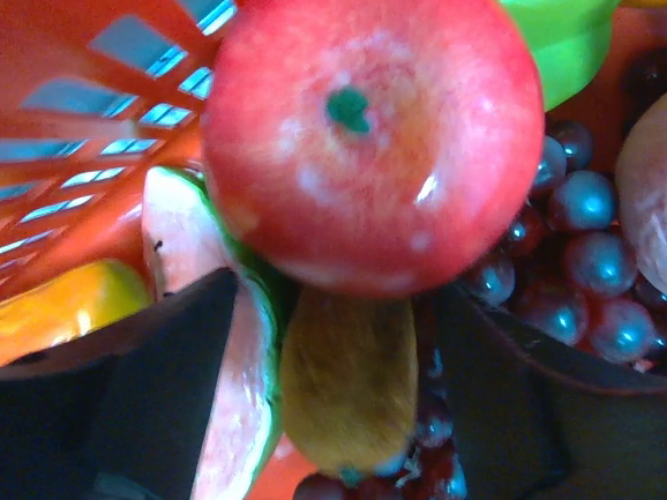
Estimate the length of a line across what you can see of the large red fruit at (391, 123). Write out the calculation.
Actual size ≈ 6.2 cm
Edges: (213, 84), (539, 156)
Size in the image = sqrt((539 - 213)^2 + (156 - 84)^2) = 334 px
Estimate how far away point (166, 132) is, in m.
0.142
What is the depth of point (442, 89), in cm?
7.3
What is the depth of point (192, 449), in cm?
10.8
